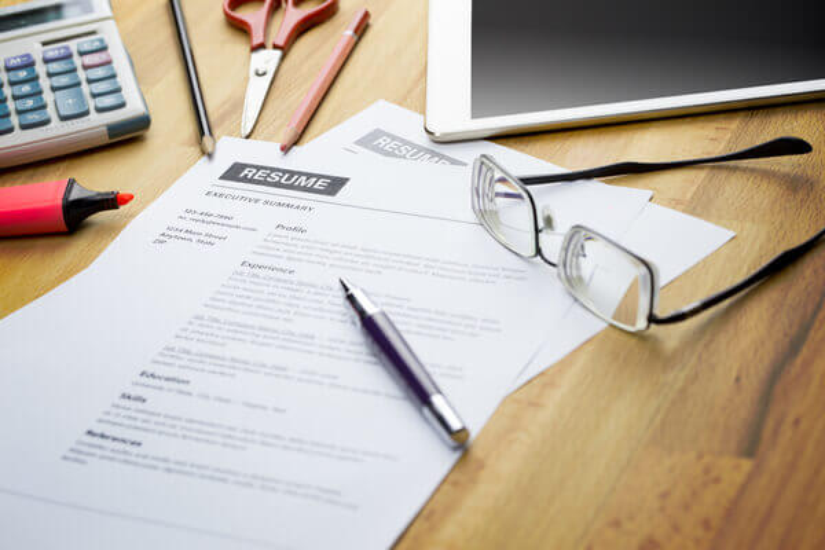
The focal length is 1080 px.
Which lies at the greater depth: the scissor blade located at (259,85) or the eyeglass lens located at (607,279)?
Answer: The scissor blade
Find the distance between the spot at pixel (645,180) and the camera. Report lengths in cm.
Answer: 58.4 centimetres
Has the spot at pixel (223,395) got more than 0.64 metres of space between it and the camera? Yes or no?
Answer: No
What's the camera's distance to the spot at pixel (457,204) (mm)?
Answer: 582 millimetres
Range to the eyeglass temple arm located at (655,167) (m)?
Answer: 0.587 metres
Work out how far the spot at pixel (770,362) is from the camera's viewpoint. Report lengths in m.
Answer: 0.487 metres
